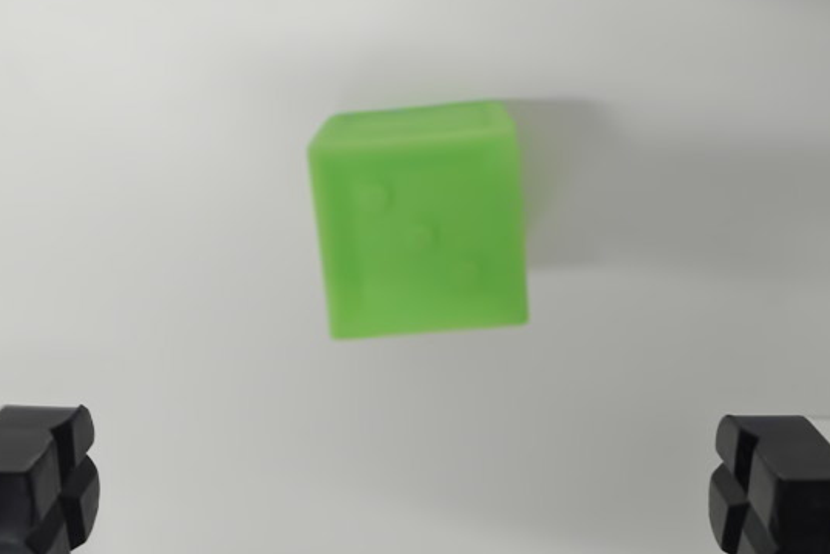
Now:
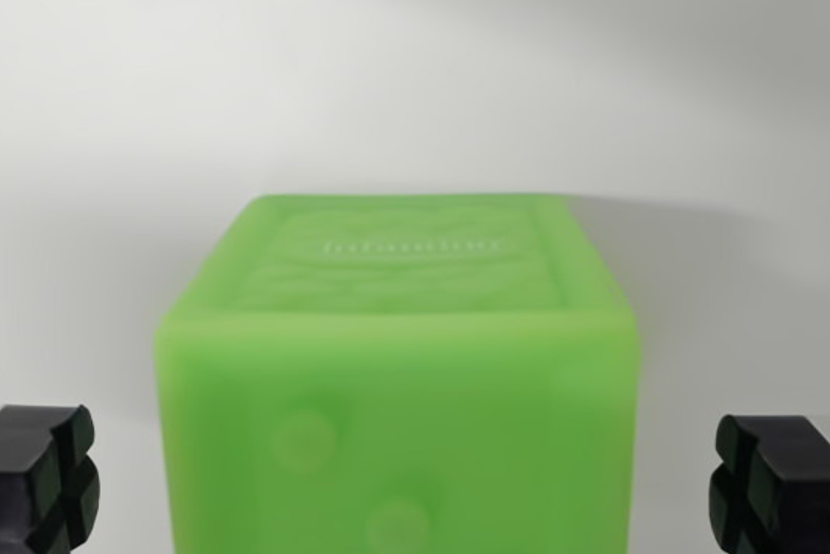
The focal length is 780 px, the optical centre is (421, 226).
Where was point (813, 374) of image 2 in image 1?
[653, 189]
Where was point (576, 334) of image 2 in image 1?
[488, 135]
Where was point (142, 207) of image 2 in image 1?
[267, 123]
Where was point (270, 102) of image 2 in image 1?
[333, 58]
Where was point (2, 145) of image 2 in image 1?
[190, 94]
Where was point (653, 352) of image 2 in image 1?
[559, 184]
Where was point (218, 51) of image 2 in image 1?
[303, 32]
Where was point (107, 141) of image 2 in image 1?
[246, 87]
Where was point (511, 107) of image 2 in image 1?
[464, 49]
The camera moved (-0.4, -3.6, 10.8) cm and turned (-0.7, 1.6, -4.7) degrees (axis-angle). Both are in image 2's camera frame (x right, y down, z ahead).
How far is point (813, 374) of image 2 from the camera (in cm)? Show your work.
Match in image 1: (653, 189)
Lens distortion: small
With the camera's turn undone = (653, 189) rotated by (0.7, -1.6, 4.7) degrees = (632, 198)
Shift in x = 632 - 813 = -181 px
Pixels from centre = 632 - 421 = 211 px
Depth = (focal length * move right - pixels from centre * move ahead) / shift = (780 * (-0.4) - 211 * 10.8) / (-181) = (-312 - 2278.8) / (-181) = -2590.8 / (-181) = 14.3 cm
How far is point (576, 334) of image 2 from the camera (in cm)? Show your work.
Match in image 1: (488, 135)
Lens distortion: small
With the camera's turn undone = (488, 135) rotated by (0.7, -1.6, 4.7) degrees = (474, 130)
Shift in y = 130 - 334 = -204 px
Pixels from centre = 130 - 226 = -96 px
Depth = (focal length * move down - pixels from centre * move ahead) / shift = (780 * (-3.6) - (-96) * 10.8) / (-204) = (-2808 - (-1036.8)) / (-204) = -1771.2 / (-204) = 8.7 cm
